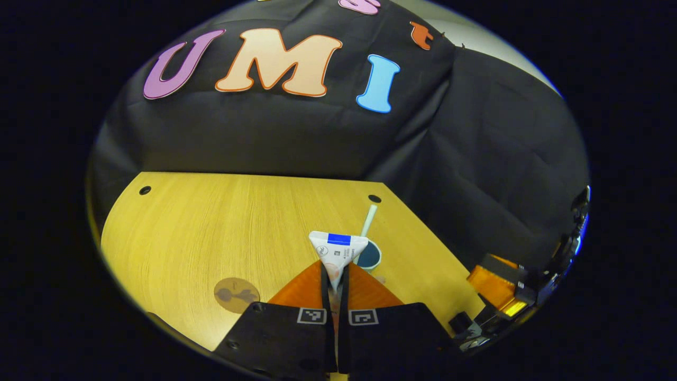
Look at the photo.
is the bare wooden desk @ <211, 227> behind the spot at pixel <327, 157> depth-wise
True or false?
false
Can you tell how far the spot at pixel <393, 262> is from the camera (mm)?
About 406 mm.
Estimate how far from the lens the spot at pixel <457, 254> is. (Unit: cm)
About 69.7 cm from the camera.
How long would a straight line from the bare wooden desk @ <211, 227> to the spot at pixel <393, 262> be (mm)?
About 484 mm apart.
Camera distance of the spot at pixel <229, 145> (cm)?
47.4 cm, roughly.
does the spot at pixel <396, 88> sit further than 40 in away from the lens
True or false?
false
